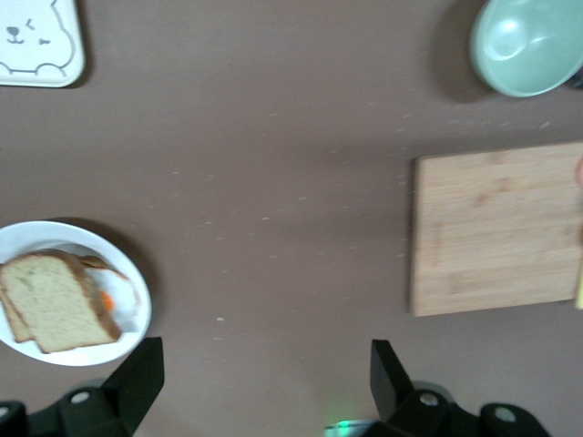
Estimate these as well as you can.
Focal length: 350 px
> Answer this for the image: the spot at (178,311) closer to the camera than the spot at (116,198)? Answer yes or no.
No
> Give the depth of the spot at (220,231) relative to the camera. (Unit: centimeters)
47.3 cm
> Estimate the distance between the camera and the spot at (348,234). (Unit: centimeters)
48.1 cm
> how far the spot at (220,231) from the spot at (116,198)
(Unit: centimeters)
13.9 cm
